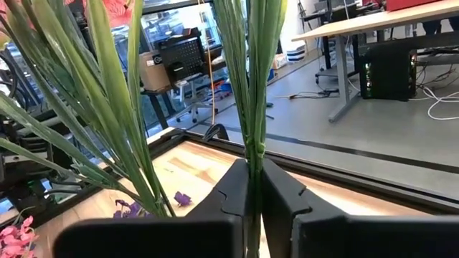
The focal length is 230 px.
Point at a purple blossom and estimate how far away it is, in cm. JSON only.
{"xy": [182, 198], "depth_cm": 41.2}
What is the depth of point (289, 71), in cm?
460.7
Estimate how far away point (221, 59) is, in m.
2.789
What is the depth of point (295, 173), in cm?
40.7
